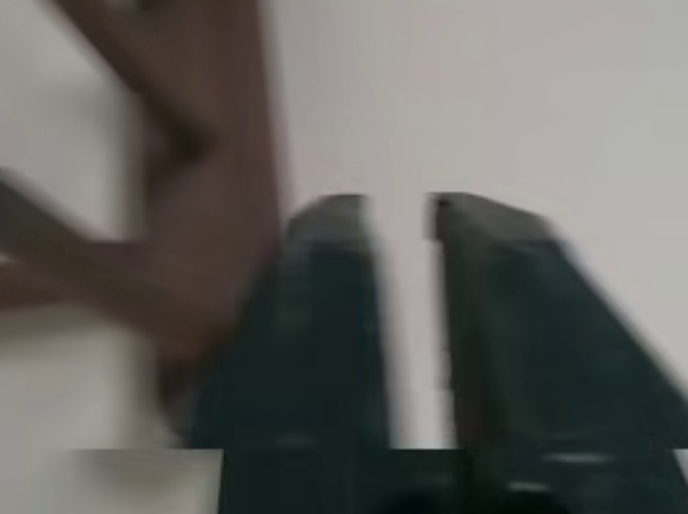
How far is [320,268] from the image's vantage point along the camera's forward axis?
0.086m

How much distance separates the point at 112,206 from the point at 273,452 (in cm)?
12.5

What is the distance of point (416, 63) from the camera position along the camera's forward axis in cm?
17.8

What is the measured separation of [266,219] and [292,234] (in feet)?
0.241

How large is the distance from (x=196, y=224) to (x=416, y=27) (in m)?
0.056

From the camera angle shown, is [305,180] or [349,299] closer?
[349,299]

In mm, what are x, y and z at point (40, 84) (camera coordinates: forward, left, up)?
(195, 59, 33)

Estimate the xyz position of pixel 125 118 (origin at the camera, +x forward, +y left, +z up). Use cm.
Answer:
(19.3, 4.2, 2.6)

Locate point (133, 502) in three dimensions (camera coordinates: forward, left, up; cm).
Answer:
(16.5, 3.3, -3.8)

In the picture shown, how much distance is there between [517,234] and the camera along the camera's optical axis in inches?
3.60

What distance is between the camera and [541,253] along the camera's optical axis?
89 millimetres

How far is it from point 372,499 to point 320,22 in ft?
0.425

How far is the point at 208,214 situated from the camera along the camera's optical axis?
0.156 metres

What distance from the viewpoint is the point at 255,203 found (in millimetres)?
166

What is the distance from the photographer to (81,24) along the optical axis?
0.133m

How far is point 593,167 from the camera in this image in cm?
16.8

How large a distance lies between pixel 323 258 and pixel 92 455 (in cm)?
9.5

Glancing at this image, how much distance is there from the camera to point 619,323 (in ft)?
0.268

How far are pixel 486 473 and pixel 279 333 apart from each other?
1.9cm
